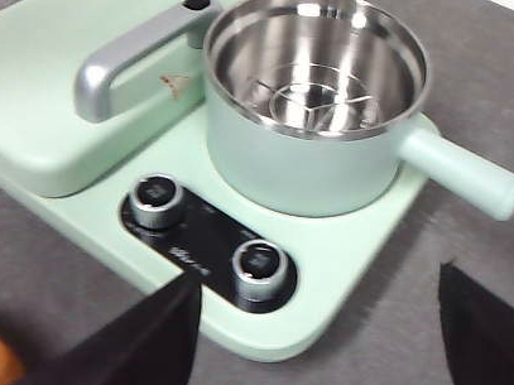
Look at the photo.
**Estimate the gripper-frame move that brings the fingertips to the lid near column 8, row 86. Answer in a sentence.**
In the end effector's own frame, reaching the lid near column 8, row 86 takes a move of 0.222 m left, 0.034 m down and 0.292 m forward.

